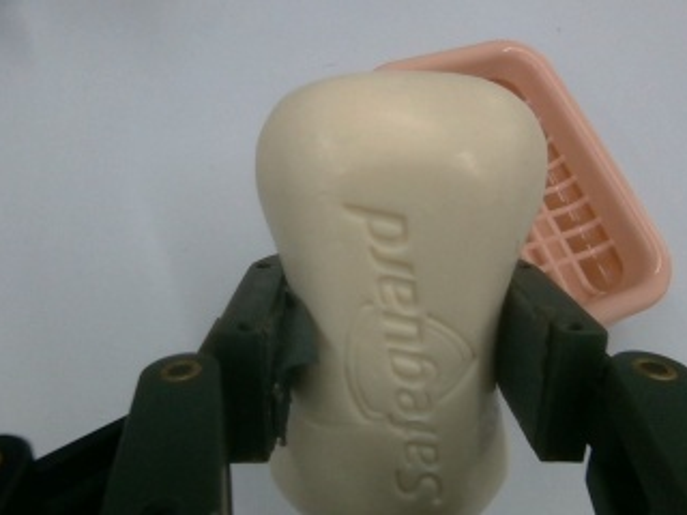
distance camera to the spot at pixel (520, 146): 0.077m.
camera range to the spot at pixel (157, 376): 0.065m.
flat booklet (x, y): Not in the image.
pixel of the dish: (589, 226)
